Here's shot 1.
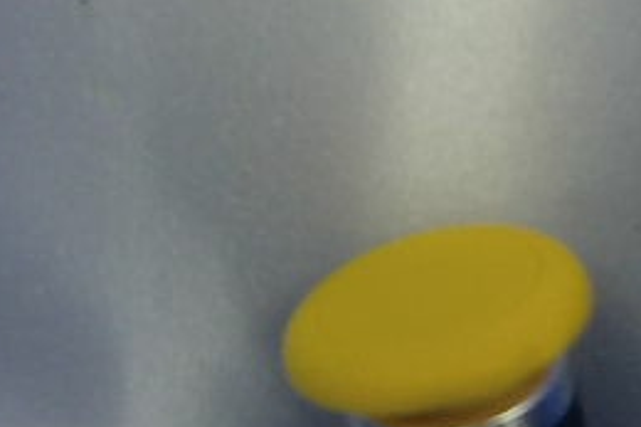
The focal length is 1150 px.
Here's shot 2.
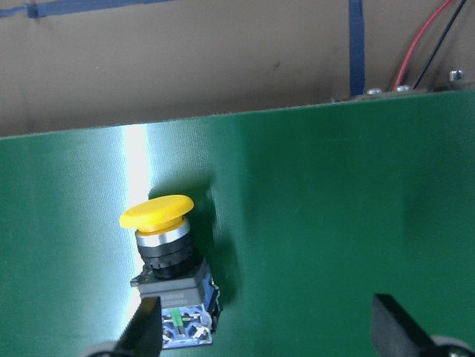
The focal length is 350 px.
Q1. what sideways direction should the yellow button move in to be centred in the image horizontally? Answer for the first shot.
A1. Left

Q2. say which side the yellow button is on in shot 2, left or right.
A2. Left

